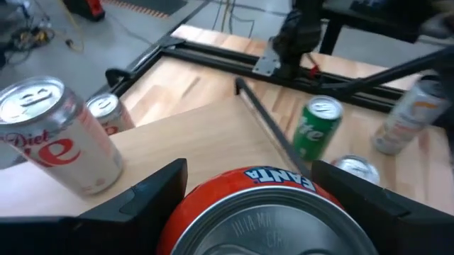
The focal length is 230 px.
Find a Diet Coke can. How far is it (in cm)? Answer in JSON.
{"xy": [51, 128], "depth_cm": 17.8}
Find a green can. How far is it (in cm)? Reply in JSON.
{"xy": [320, 119], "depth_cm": 36.1}
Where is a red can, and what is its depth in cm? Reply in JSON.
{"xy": [259, 211], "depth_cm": 5.6}
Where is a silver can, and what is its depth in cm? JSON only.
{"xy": [353, 163], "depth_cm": 30.7}
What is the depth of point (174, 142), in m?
0.305
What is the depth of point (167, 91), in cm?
58.4
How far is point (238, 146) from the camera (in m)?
0.298
